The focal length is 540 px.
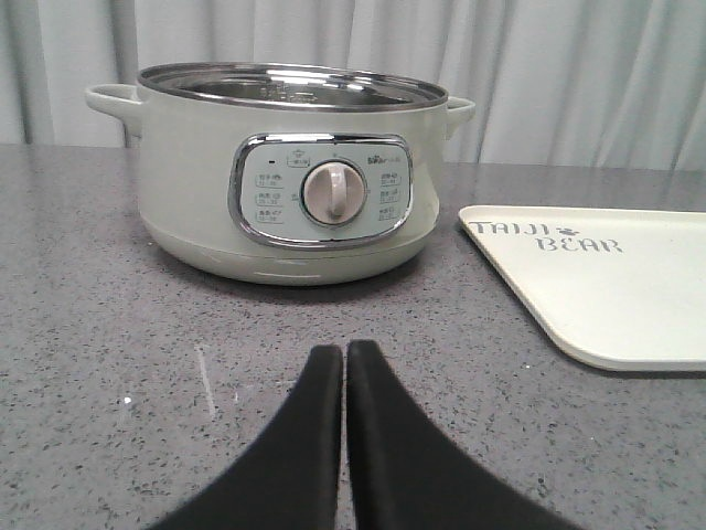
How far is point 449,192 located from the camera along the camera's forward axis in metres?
0.648

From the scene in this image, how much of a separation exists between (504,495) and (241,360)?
26.5 cm

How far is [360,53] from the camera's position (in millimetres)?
719

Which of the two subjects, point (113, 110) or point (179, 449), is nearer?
point (179, 449)

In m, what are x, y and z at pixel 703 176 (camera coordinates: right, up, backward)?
(0.541, 0.096, -0.818)

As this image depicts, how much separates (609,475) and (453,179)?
1.620 ft

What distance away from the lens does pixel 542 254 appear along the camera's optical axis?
481mm

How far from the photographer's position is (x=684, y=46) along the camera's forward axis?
2.567ft

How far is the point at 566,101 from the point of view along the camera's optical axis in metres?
0.792

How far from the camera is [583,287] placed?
42.3 cm

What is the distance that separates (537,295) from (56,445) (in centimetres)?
32.1

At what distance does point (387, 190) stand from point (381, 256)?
0.051 metres

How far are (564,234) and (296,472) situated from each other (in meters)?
0.512

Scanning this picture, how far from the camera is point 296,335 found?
1.121 ft

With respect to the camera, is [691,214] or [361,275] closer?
[361,275]

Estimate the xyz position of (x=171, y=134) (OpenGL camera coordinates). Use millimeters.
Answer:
(-109, 68, -352)

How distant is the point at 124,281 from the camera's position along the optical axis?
1.289 feet

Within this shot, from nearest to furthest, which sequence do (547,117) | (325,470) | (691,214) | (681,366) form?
1. (325,470)
2. (681,366)
3. (691,214)
4. (547,117)

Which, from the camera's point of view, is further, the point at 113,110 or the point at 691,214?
the point at 691,214

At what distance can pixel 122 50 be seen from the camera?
27.70 inches

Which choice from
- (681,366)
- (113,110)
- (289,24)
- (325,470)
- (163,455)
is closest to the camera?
(325,470)

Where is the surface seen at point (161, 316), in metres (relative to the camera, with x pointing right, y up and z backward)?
(-0.116, -0.049, -0.352)

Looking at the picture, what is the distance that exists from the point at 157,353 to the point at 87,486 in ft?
0.310
